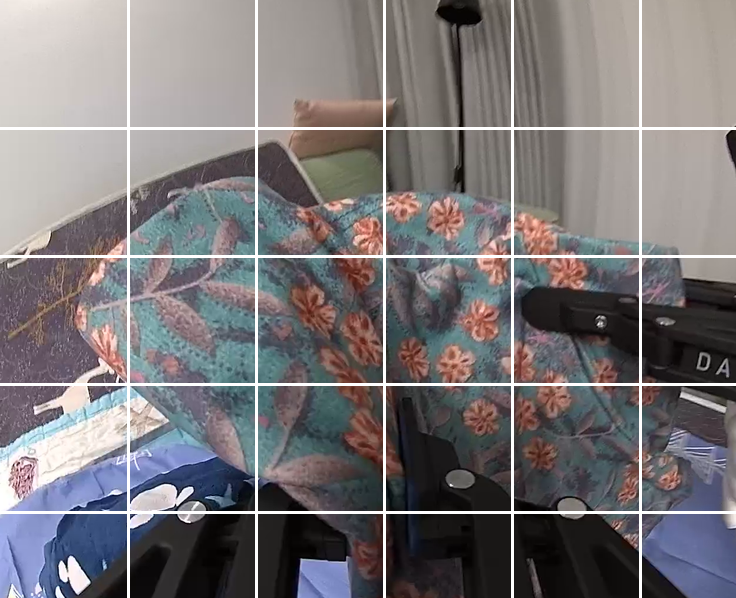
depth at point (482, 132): 1048 millimeters.
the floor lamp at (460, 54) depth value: 960 millimeters.
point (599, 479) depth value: 126 millimeters.
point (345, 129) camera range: 1159 millimeters.
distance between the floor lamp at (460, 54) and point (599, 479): 1224 millimeters.
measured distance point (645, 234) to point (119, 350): 1105 millimeters.
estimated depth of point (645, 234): 783 millimeters.
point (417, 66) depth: 1099 millimeters.
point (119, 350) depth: 71 millimeters.
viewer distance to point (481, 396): 136 millimeters.
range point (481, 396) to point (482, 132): 1127 millimeters.
